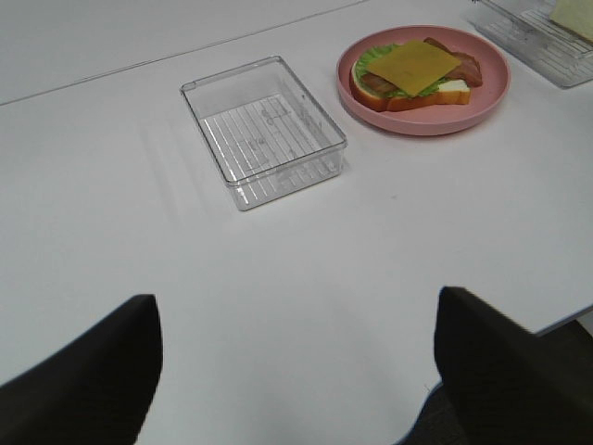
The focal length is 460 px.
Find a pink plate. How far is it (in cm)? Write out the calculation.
Pixel: (437, 120)
Edges: (337, 80), (510, 80)
Size in pixels = 510 - 337 = 173 px
Physical size ≈ 20.4 cm
Depth = focal length * physical size / size in pixels = 460 * 20.4 / 173 = 54.2 cm
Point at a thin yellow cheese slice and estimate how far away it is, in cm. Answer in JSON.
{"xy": [417, 64], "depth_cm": 57.0}
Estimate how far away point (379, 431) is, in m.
0.330
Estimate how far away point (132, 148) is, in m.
0.558
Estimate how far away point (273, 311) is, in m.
0.399
